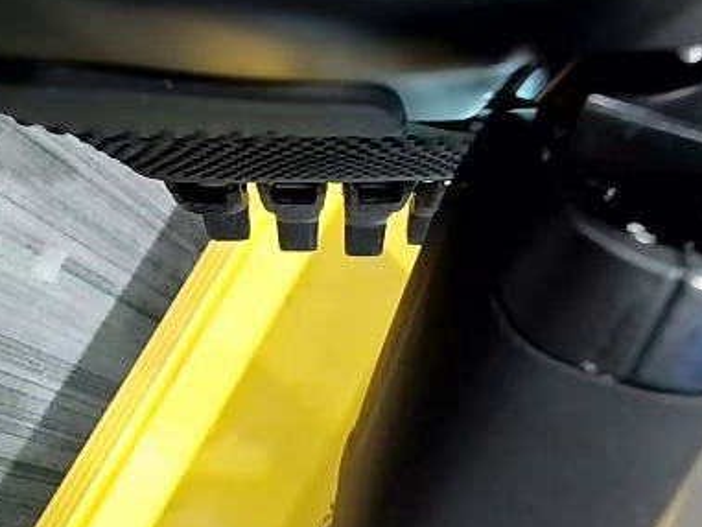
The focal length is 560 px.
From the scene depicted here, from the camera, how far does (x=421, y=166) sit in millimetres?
92

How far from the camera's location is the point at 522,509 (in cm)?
6.5

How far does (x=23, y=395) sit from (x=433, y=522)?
0.721 metres

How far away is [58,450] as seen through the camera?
697 millimetres

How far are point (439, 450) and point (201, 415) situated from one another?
0.573 meters

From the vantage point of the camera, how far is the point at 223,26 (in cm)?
5.3

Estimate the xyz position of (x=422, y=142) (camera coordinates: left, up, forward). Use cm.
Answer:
(-1.0, 1.6, 7.8)

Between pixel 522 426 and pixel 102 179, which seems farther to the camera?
pixel 102 179

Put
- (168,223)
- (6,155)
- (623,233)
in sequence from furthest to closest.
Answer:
(168,223), (6,155), (623,233)

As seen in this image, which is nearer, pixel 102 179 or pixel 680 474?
pixel 680 474

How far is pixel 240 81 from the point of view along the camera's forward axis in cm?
6.0

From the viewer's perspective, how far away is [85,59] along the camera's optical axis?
2.25 inches

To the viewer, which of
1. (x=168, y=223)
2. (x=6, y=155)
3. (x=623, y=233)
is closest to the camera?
(x=623, y=233)

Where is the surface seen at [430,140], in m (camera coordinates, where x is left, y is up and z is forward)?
(-0.011, 0.016, 0.076)

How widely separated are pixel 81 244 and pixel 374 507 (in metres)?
0.680

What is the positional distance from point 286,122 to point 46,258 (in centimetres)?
67.1

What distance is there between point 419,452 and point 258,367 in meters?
0.589

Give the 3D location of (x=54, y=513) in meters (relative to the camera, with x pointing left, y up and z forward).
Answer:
(0.294, -0.249, 0.536)

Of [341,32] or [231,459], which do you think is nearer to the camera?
[341,32]

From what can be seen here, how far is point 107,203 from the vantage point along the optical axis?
0.678 meters

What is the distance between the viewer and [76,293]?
67.4 cm

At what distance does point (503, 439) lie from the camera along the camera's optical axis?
6.1 cm
